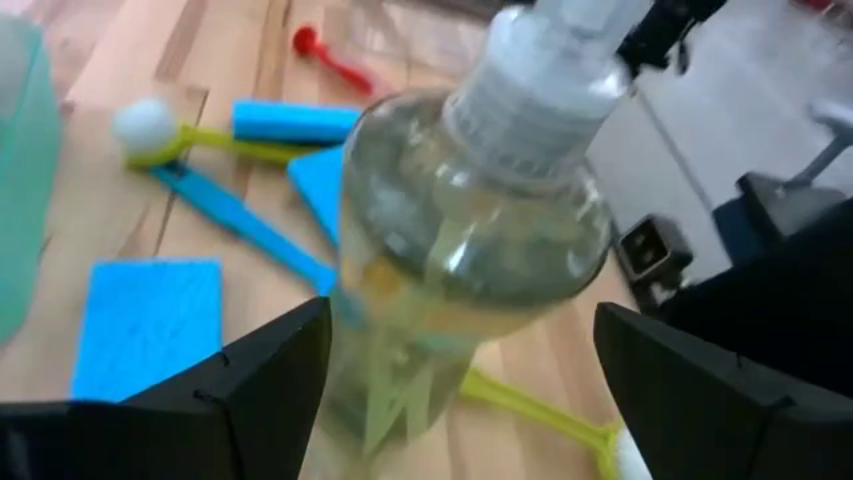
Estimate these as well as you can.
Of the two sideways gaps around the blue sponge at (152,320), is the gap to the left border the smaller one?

yes

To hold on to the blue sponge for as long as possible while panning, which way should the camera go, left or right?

left

